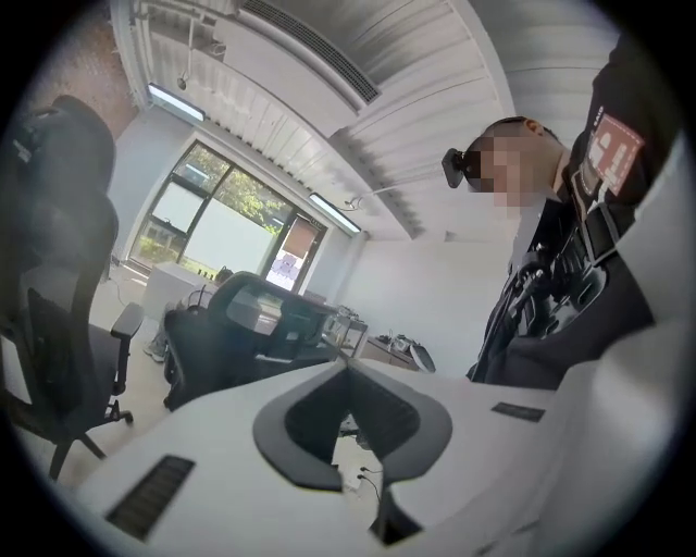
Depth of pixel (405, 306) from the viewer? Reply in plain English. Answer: It's about 4.36 meters away.
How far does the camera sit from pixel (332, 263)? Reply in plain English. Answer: Estimated at 6.04 meters.
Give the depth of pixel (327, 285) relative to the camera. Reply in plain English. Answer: Depth: 6.01 meters.
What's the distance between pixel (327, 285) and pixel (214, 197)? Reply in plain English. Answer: About 4.68 meters.
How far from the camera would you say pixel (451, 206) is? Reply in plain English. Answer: 3.14 meters or so.
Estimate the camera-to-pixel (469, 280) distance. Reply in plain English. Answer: It's roughly 3.43 meters from the lens.
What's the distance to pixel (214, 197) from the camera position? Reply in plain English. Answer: The depth is 3.58 meters.
